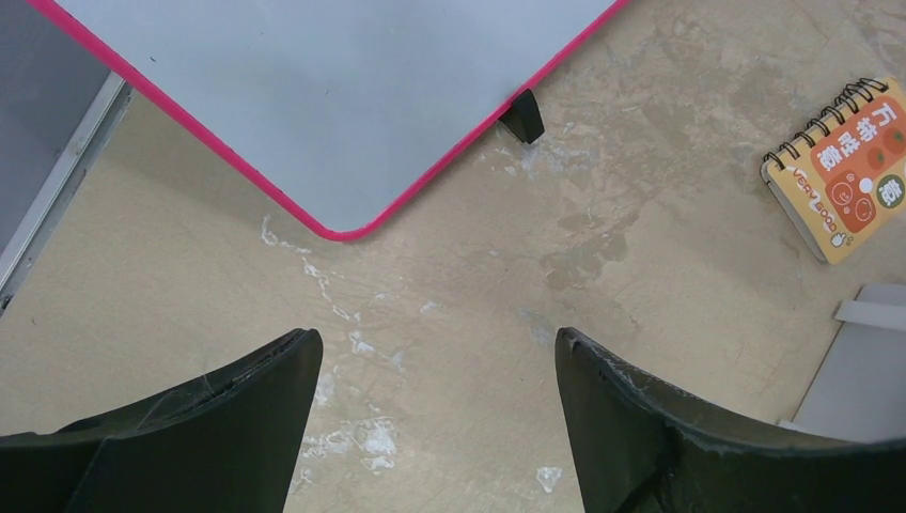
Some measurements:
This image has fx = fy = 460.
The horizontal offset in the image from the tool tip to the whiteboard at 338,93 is 5 centimeters left.
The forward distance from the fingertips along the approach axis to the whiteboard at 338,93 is 11 centimeters.
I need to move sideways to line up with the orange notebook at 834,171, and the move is 25 centimeters right.
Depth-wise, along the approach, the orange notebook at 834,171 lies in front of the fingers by 16 centimeters.
